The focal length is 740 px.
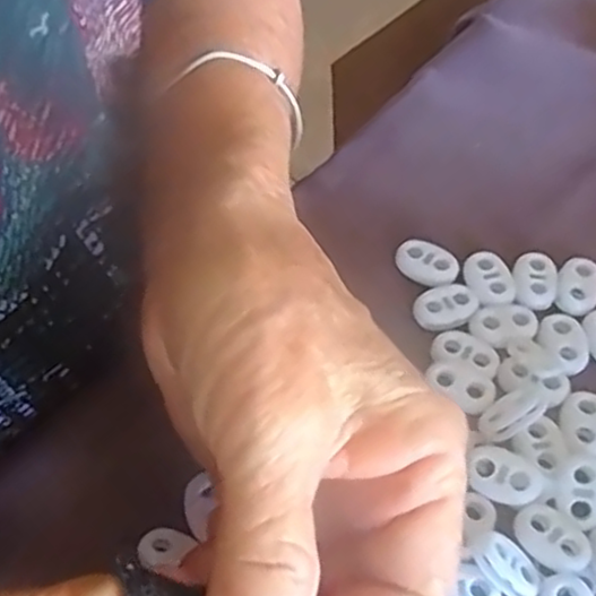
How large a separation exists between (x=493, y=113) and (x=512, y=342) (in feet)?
0.381

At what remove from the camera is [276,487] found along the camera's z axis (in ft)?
0.469

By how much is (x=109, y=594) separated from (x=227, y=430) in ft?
0.136

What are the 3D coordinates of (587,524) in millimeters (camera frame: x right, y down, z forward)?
(83, 66, 211)

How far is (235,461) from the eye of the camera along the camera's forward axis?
0.478 ft

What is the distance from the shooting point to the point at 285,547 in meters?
0.140

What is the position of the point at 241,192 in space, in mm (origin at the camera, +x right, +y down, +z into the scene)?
(-14, -24, 183)

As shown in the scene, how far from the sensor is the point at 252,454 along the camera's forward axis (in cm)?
14.5

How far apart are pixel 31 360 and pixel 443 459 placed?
0.122 meters

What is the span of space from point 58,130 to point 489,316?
148 millimetres

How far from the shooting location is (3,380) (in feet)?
0.685

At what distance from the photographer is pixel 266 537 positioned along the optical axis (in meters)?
0.140

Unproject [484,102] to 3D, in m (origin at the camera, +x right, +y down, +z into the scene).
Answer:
(0.077, -0.079, 0.326)

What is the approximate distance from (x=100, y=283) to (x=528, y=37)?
224 millimetres

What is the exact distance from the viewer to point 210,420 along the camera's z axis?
15.1 centimetres

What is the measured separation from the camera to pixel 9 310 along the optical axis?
7.74 inches

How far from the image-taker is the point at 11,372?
20.9cm
